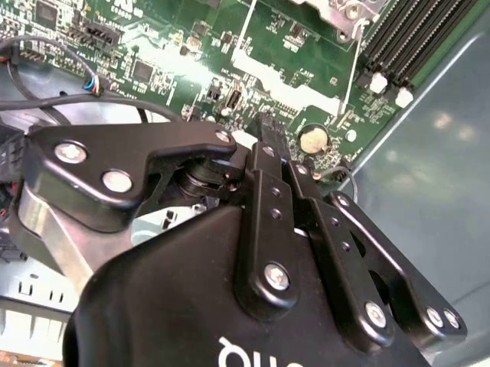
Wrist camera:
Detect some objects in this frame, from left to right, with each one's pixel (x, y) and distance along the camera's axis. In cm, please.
1. green circuit board: [178, 55], 18.7 cm
2. black memory slot: [385, 32], 17.6 cm
3. black memory slot: [419, 16], 17.1 cm
4. black memory slot: [423, 35], 17.7 cm
5. black memory slot: [433, 44], 18.0 cm

